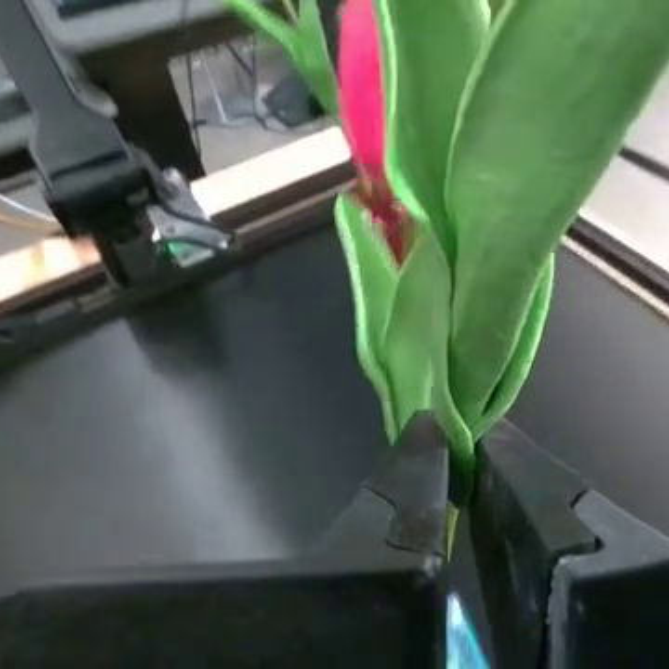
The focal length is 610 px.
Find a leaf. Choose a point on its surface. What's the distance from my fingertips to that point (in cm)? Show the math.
Where the fingertips would meet: pixel (471, 439), depth ≈ 10.9 cm
Leaf: pixel (573, 62), depth ≈ 7.0 cm
Ahead = object depth − fingertip depth = 7.0 − 10.9 = -3.9 cm
Right of the fingertips ≈ 0.8 cm
Down from the fingertips ≈ -5.1 cm
Straight-line distance = √(ahead² + right² + down²) = √((-3.9)² + 0.8² + (-5.1)²) = 6.5 cm
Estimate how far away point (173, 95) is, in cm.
86.0
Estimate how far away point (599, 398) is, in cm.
46.3
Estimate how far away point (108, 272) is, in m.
0.609
